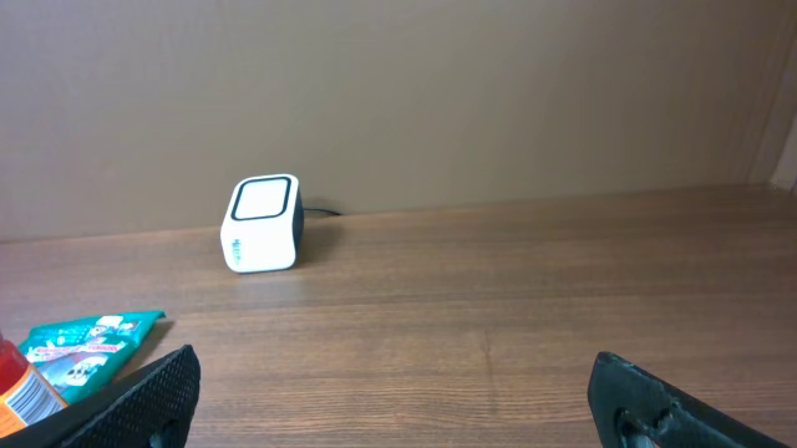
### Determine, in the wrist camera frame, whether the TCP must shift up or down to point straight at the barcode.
Down

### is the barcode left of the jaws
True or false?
True

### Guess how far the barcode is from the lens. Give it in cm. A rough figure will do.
21 cm

